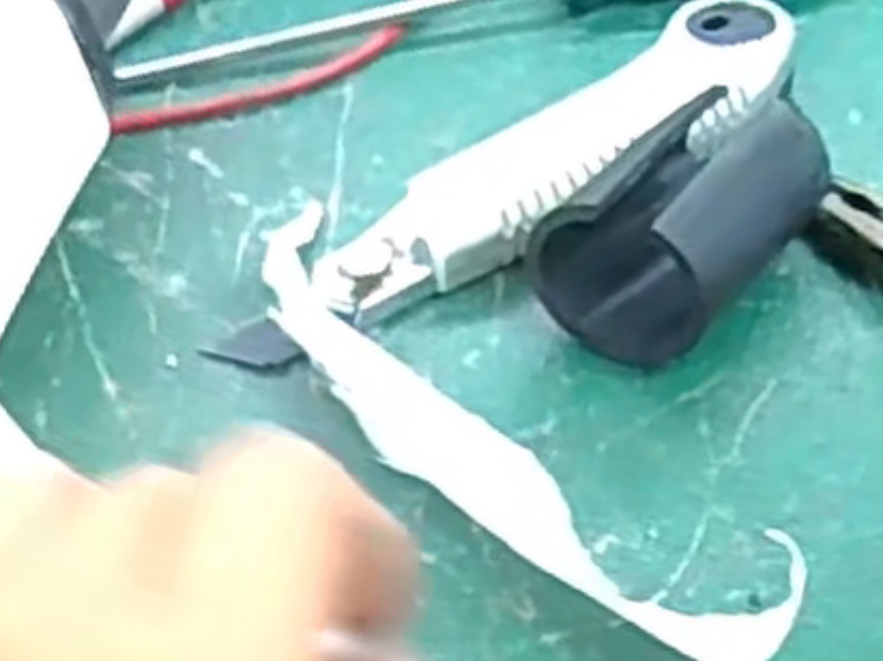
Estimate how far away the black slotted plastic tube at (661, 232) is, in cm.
35.5
